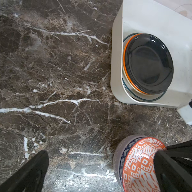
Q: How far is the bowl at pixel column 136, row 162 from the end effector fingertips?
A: Approx. 0.142m.
